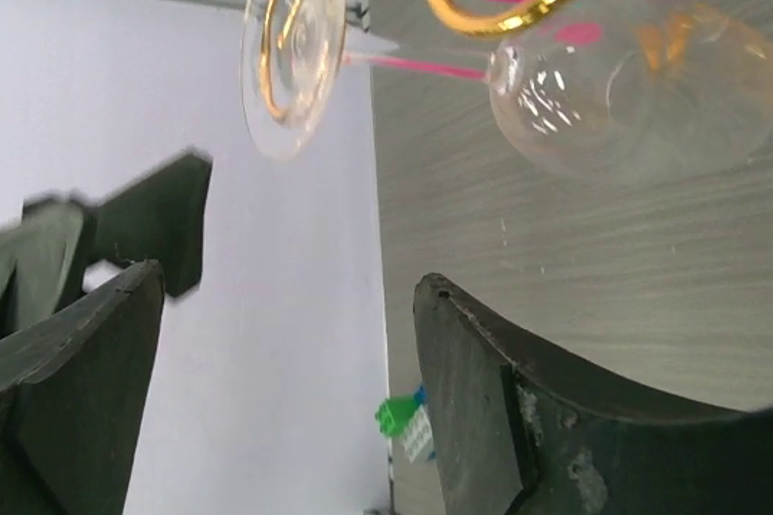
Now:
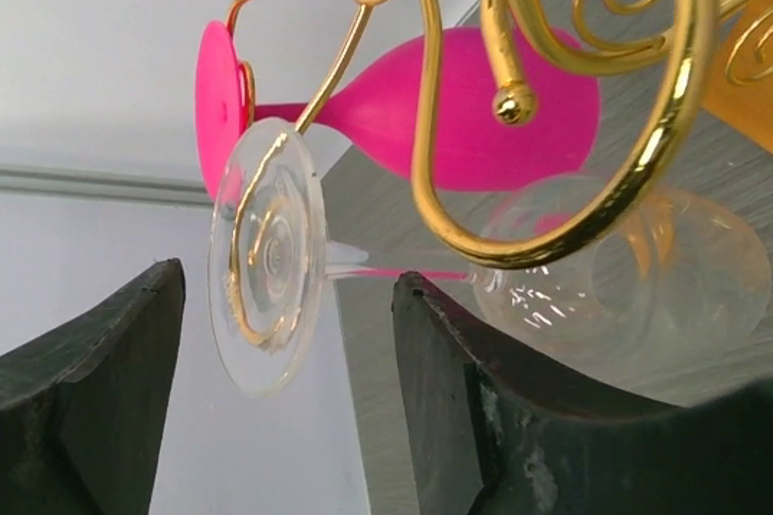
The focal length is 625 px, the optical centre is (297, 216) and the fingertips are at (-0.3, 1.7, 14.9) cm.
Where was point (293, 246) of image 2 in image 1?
[317, 30]
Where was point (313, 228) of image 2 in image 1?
[334, 12]
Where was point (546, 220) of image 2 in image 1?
[568, 29]
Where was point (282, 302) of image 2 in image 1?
[303, 80]
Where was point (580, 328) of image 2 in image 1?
[584, 135]
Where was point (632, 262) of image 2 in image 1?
[643, 78]
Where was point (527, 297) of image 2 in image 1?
[536, 101]
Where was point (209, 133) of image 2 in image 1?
out of view
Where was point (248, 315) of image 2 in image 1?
[273, 91]
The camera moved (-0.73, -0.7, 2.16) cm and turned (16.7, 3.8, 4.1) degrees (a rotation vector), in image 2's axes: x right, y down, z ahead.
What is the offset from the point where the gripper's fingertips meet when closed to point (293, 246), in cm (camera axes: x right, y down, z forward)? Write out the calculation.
Match in image 1: (317, 30)
Lens distortion: small
Corrected for the turn = (317, 30) rotated by (-16.7, -3.8, -4.1) degrees = (269, 218)
Shift in y = 218 - 246 = -28 px
Pixels from centre = 218 - 216 = 2 px
Depth = (focal length * move down - pixels from centre * move ahead) / shift = (625 * (-0.7) - 2 * 2.16) / (-28) = (-437.5 - 4.32) / (-28) = -441.82 / (-28) = 15.8 cm
Right of the camera = (x - centre x) * depth / focal length = (293 - 297) * 15.8 / 625 = -0.1 cm
Down from the camera = (y - centre y) * depth / focal length = (246 - 216) * 15.8 / 625 = 0.8 cm
From the fingertips = (right, down, depth) - fingertips = (-0.1, 0.8, 15.8) - (-0.3, 1.7, 14.9) = (0.2, -0.9, 0.9) cm
Between the fingers? maybe
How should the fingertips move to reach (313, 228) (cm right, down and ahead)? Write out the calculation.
Match in image 1: (334, 12)
Lens distortion: small
Corrected for the turn = (334, 12) rotated by (-16.7, -3.8, -4.1) degrees = (284, 200)
Shift in x = 284 - 313 = -29 px
Pixels from centre = 284 - 297 = -13 px
Depth = (focal length * move right - pixels from centre * move ahead) / shift = (625 * (-0.73) - (-13) * 2.16) / (-29) = (-456.25 - (-28.08)) / (-29) = -428.17 / (-29) = 14.8 cm
Right of the camera = (x - centre x) * depth / focal length = (313 - 297) * 14.8 / 625 = 0.4 cm
Down from the camera = (y - centre y) * depth / focal length = (228 - 216) * 14.8 / 625 = 0.3 cm
From the fingertips = (right, down, depth) - fingertips = (0.4, 0.3, 14.8) - (-0.3, 1.7, 14.9) = (0.7, -1.4, -0.1) cm
Between the fingers? maybe
